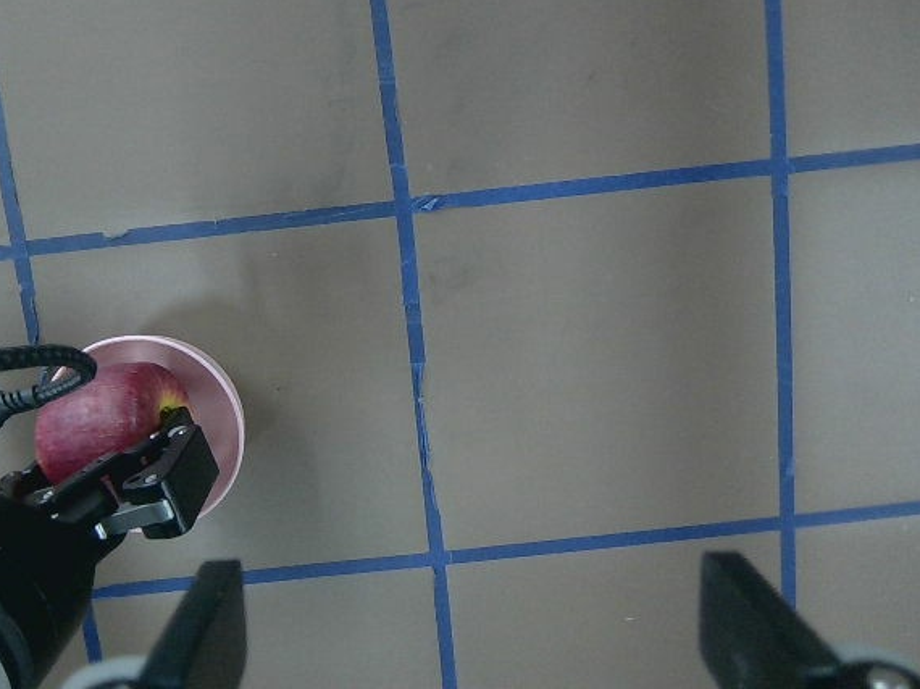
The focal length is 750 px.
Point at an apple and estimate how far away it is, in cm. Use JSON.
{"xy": [112, 413], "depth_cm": 38.2}
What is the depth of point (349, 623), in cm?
51.2
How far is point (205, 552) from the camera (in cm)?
50.3
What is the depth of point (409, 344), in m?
0.480
